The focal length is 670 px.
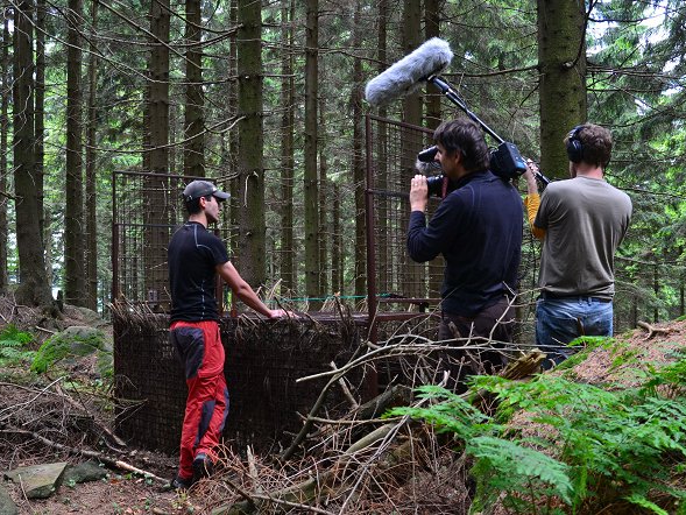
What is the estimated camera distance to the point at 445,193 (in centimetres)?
400

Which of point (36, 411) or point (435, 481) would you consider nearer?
point (435, 481)

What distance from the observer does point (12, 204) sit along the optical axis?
98.0 ft

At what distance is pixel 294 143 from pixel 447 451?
19213 mm

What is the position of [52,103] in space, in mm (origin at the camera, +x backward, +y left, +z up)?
(-21235, 9197, 4895)

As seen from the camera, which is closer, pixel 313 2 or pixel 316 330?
pixel 316 330

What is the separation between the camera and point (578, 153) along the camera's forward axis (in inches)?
164

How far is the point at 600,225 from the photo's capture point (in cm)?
410

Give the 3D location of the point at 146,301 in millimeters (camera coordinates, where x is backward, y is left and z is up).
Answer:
(-7129, 2090, -464)

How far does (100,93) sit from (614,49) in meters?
13.2

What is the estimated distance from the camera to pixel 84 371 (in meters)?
8.40

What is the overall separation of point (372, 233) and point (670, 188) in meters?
13.6

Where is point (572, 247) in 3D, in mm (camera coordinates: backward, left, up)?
(-4066, -1373, 59)

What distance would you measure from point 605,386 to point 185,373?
359 cm

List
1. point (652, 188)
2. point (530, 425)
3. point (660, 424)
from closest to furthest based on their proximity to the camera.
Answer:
point (660, 424) < point (530, 425) < point (652, 188)

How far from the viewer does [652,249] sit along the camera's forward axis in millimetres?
17278

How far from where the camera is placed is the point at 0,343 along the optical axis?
1008 cm

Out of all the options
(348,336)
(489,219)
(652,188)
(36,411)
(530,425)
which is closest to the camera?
(530,425)

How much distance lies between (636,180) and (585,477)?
600 inches

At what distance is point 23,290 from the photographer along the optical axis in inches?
512

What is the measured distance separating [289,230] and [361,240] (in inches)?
84.5

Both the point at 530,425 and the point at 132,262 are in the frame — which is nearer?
the point at 530,425

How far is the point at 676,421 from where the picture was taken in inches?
80.0
